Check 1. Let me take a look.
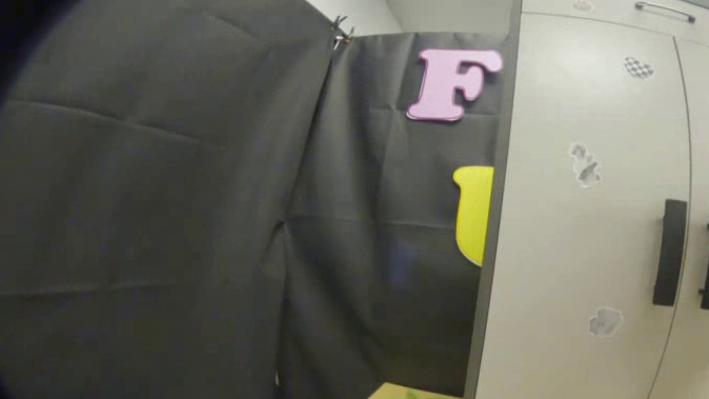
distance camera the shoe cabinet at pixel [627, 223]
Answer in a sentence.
Looking through the camera, the shoe cabinet at pixel [627, 223] is about 32.5cm away.
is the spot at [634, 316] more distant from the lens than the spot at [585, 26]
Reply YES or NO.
NO
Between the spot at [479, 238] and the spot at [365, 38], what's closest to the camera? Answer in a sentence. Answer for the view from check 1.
In the depth comparison of the spot at [479, 238] and the spot at [365, 38], the closer one is the spot at [479, 238].
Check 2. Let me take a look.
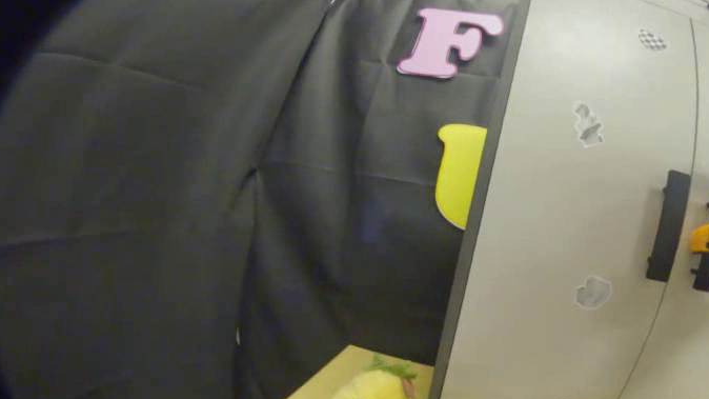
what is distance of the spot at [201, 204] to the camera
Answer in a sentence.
The scene depth at the spot at [201, 204] is 83.2cm.
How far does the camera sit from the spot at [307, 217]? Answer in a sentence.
From the lens, the spot at [307, 217] is about 101.0cm away.
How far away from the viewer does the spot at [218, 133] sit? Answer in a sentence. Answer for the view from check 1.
As far as I can tell, the spot at [218, 133] is 88.1cm from the camera.
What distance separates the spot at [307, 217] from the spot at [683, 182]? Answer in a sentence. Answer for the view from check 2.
In the real scene, the spot at [307, 217] and the spot at [683, 182] are separated by 92.1cm, point to point.
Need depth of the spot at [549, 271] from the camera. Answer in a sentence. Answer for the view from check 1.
From the lens, the spot at [549, 271] is about 36.6cm away.
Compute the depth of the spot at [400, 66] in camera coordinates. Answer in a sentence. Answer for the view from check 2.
Looking through the camera, the spot at [400, 66] is about 101.7cm away.
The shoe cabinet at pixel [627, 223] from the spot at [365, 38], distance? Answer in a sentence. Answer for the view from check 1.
A straight line from the shoe cabinet at pixel [627, 223] to the spot at [365, 38] would be 128.1cm long.
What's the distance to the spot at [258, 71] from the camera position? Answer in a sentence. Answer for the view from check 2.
The distance between the lens and the spot at [258, 71] is 94.2cm.
